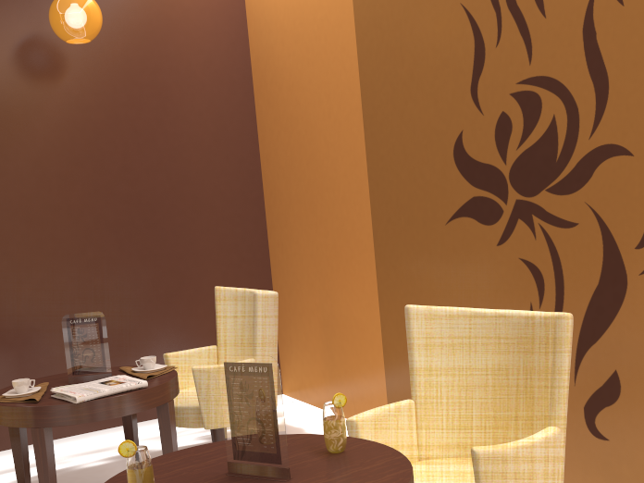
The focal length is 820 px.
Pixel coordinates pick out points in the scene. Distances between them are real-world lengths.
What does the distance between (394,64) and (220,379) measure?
2411 millimetres

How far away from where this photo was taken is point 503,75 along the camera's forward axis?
3461 millimetres

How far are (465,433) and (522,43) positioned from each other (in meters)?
1.57

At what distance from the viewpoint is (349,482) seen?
2.10 meters

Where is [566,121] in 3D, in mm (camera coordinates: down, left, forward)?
(-454, -931, 3161)

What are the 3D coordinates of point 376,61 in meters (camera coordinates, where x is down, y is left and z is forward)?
(-0.94, -0.28, 4.36)

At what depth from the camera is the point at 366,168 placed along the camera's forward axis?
4.55 meters

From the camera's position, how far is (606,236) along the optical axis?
3.03 m

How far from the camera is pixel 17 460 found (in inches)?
156

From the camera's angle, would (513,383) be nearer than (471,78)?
Yes

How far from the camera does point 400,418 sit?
292 cm

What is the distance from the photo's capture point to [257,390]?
2199 millimetres

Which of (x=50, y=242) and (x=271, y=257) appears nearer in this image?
(x=50, y=242)

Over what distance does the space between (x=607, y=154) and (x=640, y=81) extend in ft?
0.93

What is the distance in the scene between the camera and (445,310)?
9.79 feet

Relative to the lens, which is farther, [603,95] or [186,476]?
[603,95]

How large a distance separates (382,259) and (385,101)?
85 cm

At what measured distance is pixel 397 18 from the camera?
13.6 feet

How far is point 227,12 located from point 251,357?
4.11 meters

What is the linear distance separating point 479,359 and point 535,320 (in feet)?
0.93

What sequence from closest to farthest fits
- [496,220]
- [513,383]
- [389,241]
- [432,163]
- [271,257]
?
[513,383] < [496,220] < [432,163] < [389,241] < [271,257]

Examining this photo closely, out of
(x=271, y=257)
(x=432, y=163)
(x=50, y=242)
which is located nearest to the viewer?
(x=432, y=163)

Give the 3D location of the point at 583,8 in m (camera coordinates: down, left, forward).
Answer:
(-0.84, -0.95, 3.04)
